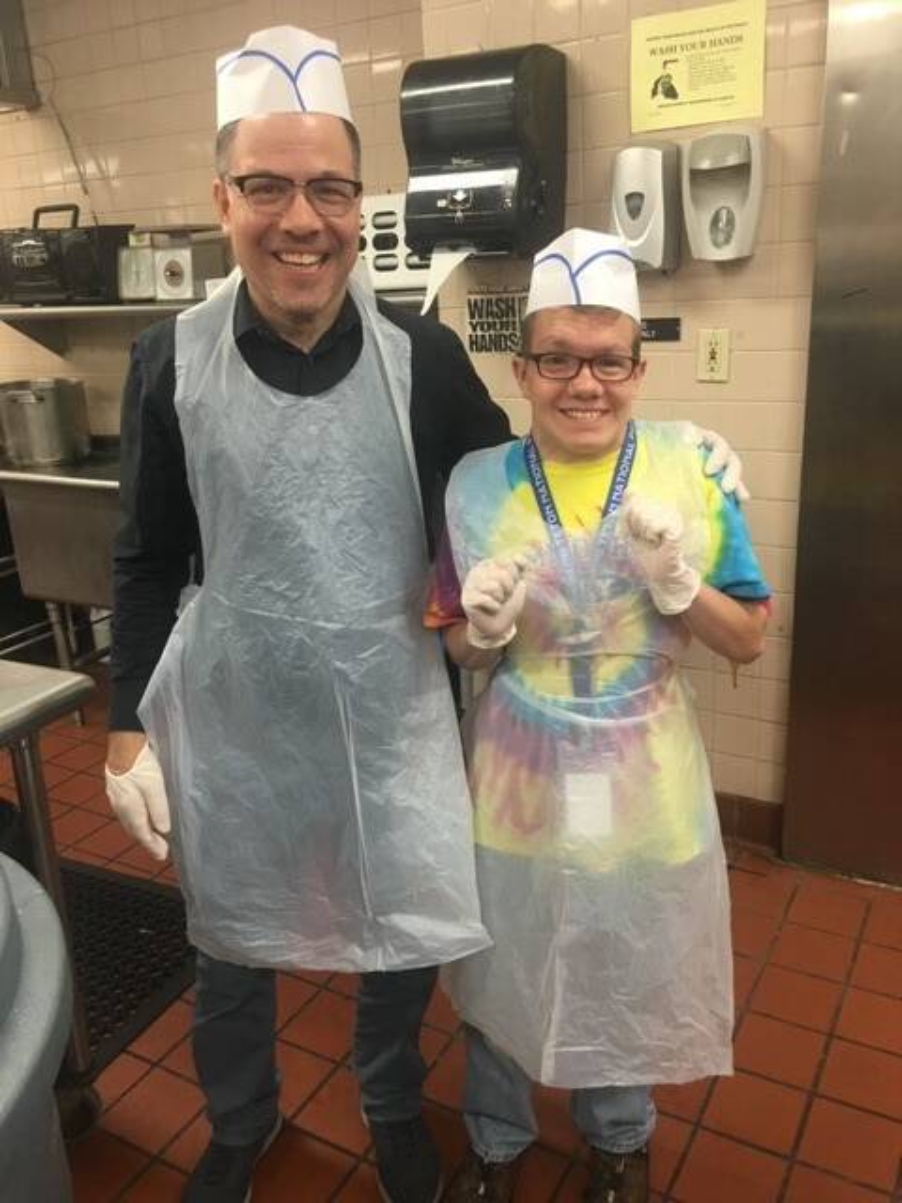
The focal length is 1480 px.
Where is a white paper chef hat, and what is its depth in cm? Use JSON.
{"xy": [280, 76], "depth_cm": 171.2}
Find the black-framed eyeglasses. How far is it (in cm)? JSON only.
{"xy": [286, 190], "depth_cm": 170.6}
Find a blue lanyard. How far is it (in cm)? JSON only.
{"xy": [562, 536], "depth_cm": 177.4}
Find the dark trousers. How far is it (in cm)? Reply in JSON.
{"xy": [256, 1046], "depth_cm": 203.4}
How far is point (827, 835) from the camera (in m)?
2.821
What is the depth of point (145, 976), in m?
2.564
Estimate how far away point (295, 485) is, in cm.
178.8
